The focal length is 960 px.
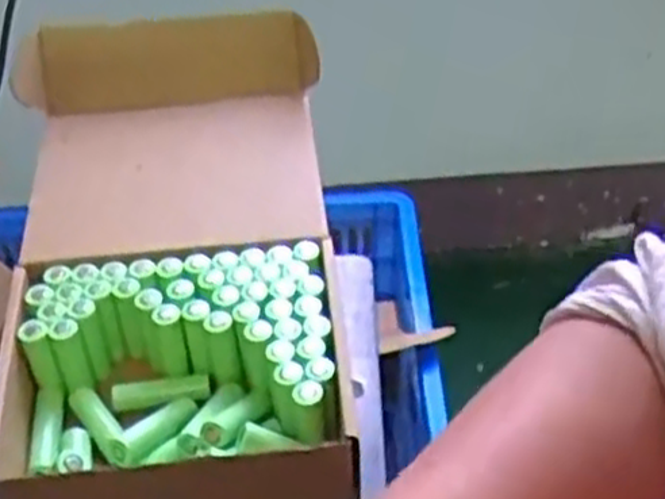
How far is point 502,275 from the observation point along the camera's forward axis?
160.9cm

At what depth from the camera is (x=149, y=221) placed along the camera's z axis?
600 millimetres

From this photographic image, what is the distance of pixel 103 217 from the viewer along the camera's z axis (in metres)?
0.601

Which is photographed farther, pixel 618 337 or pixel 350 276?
pixel 350 276

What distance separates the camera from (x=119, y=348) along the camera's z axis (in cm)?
51.8

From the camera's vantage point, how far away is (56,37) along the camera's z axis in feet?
2.019

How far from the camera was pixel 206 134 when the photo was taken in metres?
0.575

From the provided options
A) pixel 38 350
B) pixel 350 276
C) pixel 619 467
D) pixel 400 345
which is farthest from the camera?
pixel 400 345

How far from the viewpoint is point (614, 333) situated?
352 mm

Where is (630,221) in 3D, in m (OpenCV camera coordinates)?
(0.546, -0.052, 1.737)

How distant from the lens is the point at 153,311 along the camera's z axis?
1.599 feet

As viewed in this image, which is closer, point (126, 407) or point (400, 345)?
point (126, 407)

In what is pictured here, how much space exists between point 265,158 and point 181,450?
19.9cm

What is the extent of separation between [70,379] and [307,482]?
0.475 feet

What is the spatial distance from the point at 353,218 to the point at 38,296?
2.689 feet

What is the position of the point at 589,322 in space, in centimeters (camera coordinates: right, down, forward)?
(9.7, 2.8, 35.8)

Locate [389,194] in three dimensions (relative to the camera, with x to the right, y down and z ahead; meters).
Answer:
(0.073, -0.070, 1.211)

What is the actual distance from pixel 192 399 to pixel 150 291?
59 mm

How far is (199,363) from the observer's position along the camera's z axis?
50.1 cm

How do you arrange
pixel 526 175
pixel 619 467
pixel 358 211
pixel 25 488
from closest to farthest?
pixel 619 467, pixel 25 488, pixel 358 211, pixel 526 175

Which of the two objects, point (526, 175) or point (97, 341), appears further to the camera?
point (526, 175)

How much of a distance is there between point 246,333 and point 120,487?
0.094 m
